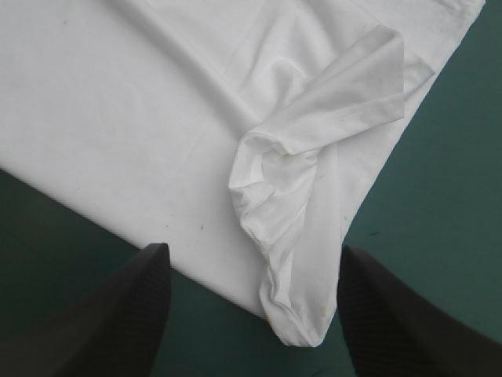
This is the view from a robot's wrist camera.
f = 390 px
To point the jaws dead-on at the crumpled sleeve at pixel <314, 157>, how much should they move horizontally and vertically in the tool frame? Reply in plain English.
It's 47 mm right and 22 mm down.
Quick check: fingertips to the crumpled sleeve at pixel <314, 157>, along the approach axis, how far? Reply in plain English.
178 mm or so.
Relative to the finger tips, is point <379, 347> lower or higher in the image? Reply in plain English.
In the image, point <379, 347> appears lower than the finger tips.
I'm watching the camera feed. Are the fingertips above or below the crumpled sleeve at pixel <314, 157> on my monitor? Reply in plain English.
In the picture, the fingertips are below the crumpled sleeve at pixel <314, 157>.
